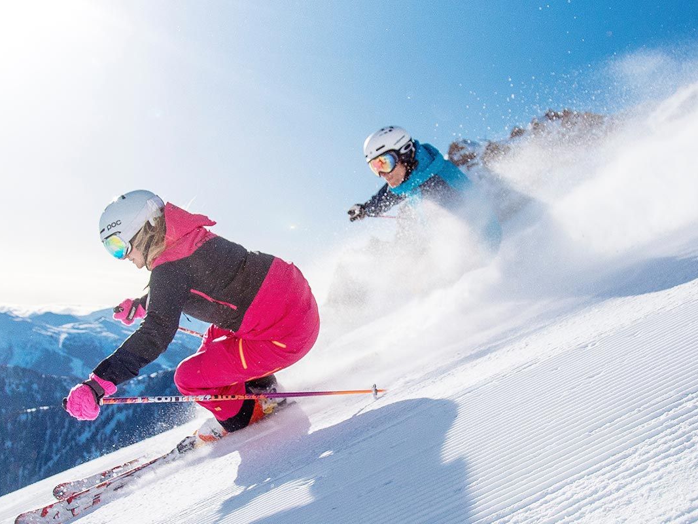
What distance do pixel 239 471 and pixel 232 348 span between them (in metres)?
1.22

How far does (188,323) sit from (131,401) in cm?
193

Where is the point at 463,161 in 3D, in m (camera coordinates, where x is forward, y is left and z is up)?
(24.32, -4.62, 4.18)

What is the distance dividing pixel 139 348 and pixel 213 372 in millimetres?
1112

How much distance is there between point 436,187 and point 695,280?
5.59 metres

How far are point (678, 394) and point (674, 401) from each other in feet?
0.21

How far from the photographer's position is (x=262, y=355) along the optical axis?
16.6ft

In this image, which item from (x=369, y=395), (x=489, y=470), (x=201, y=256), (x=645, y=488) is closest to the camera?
(x=645, y=488)

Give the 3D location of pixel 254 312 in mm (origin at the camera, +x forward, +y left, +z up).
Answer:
(4879, 842, -438)

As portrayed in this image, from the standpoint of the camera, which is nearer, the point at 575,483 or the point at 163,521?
the point at 575,483

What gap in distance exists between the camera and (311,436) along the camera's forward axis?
4.47 meters

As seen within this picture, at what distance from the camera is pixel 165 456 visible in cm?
555

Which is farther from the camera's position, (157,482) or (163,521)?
(157,482)

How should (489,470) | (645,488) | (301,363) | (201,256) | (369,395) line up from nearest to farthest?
(645,488) < (489,470) < (201,256) < (369,395) < (301,363)

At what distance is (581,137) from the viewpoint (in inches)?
798

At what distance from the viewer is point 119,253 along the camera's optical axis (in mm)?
4415

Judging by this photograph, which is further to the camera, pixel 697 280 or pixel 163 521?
pixel 697 280

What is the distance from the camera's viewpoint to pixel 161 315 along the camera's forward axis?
4259 millimetres

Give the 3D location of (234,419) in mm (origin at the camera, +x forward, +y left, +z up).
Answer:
(5690, 1192, -1606)

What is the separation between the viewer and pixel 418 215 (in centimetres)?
1061

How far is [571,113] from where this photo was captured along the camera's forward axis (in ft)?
75.7

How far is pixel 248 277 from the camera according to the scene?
4.75 metres

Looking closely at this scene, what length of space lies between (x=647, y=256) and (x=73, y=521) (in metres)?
6.27
